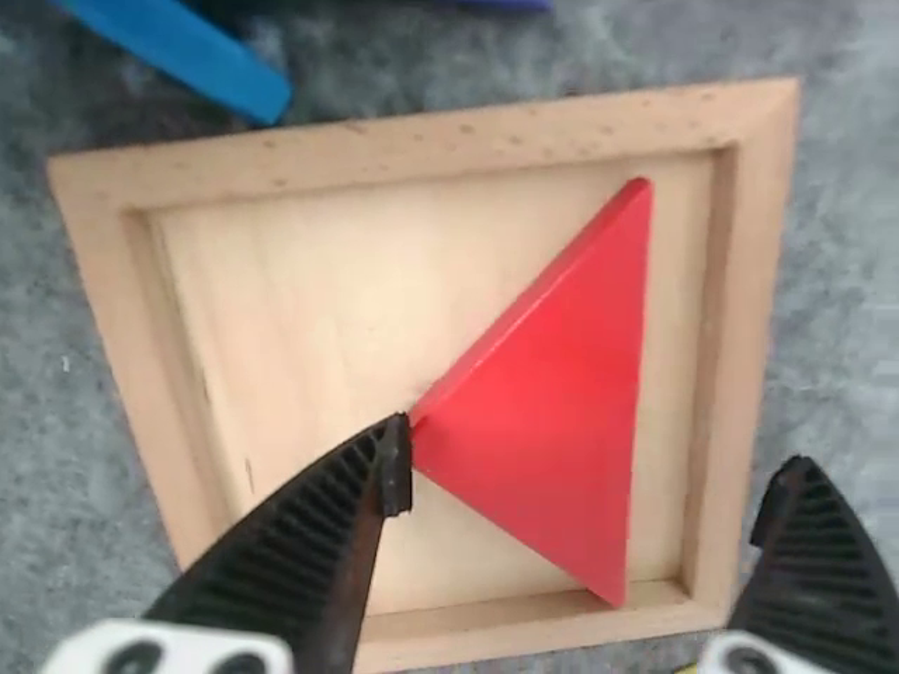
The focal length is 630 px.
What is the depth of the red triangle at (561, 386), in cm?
12.0
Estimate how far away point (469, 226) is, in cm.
11.5
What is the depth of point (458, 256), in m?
0.117
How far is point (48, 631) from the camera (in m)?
0.147
